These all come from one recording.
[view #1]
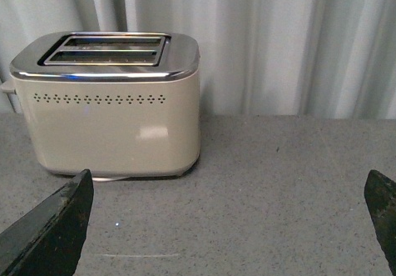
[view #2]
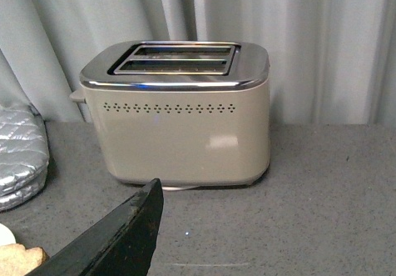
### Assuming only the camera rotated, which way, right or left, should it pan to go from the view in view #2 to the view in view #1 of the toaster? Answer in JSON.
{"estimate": "right"}

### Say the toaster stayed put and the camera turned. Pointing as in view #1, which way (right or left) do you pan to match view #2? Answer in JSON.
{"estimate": "left"}

